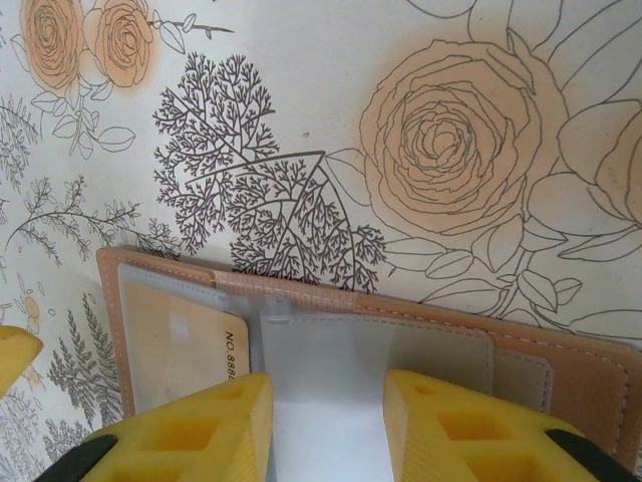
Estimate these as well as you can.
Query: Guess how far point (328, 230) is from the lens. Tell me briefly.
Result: Looks like 3.9 inches.
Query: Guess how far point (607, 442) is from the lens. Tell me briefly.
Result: Looks like 3.0 inches.
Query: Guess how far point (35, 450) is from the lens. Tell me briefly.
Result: Looks like 9.1 inches.
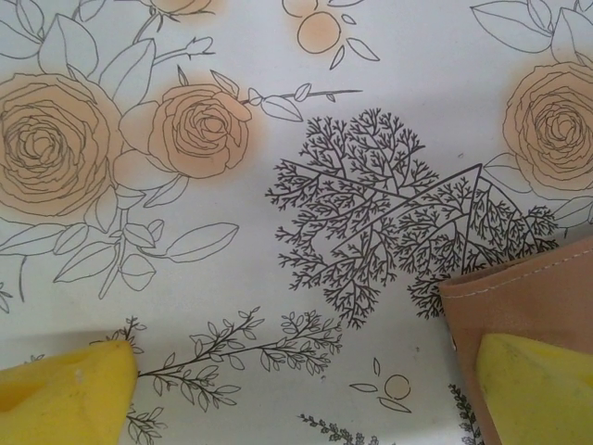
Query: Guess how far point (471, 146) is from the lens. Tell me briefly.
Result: Looks like 4.1 inches.
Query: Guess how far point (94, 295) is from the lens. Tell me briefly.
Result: Looks like 3.8 inches.
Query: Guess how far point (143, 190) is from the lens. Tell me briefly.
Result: Looks like 3.8 inches.
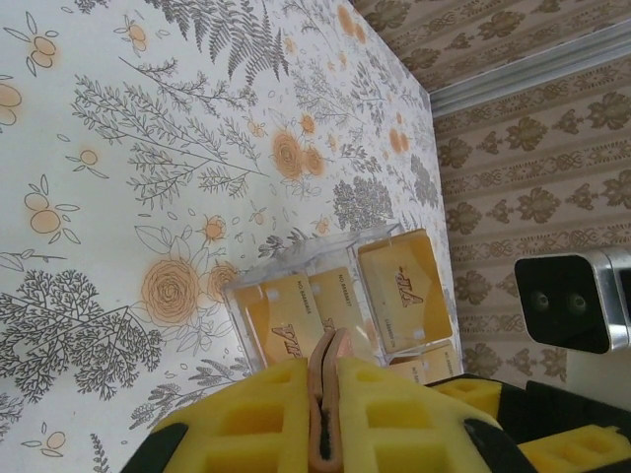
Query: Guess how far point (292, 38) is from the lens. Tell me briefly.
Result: Looks like 15.5 inches.
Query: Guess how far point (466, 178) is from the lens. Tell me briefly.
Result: Looks like 31.1 inches.
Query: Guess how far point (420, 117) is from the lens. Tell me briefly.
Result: Looks like 28.4 inches.
